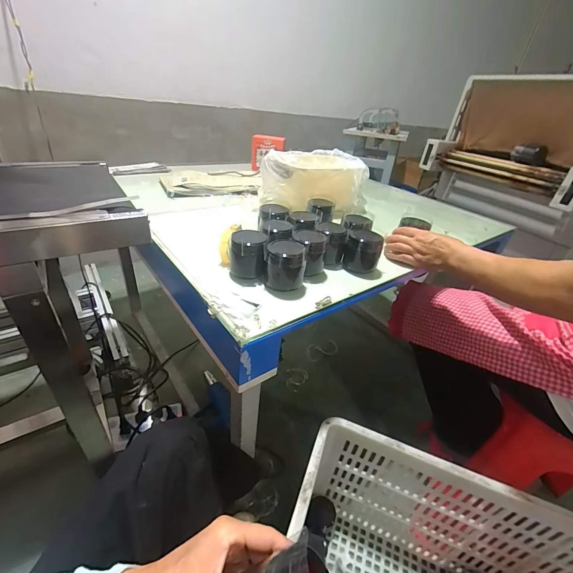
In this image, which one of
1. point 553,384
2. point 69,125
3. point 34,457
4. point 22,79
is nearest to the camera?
point 553,384

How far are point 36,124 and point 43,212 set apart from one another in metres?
0.88

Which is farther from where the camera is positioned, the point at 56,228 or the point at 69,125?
the point at 69,125

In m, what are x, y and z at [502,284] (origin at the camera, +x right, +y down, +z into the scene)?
(0.326, -0.003, 0.452)

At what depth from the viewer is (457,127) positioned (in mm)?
1136

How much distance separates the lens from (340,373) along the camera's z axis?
1131 millimetres

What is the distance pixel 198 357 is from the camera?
1118 millimetres

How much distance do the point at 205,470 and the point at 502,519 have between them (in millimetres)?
548

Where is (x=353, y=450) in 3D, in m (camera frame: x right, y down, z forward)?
(0.140, 0.341, 0.611)

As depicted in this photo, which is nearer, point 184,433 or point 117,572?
point 117,572

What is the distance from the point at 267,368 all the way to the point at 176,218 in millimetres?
469

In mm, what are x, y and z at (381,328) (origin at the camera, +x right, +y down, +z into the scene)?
(437, 195, 1372)

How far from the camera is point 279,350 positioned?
0.45m

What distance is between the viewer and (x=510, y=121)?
1017 millimetres

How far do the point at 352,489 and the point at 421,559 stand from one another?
9.14 inches

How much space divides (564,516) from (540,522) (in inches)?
1.59

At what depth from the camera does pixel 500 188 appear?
42.25 inches

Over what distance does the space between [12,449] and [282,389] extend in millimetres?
768

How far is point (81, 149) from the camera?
3.997 feet

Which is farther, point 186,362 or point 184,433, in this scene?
point 186,362

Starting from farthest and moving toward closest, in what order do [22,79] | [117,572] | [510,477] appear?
[22,79]
[510,477]
[117,572]

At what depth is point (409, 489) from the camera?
0.60 m

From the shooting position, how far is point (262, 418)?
920mm
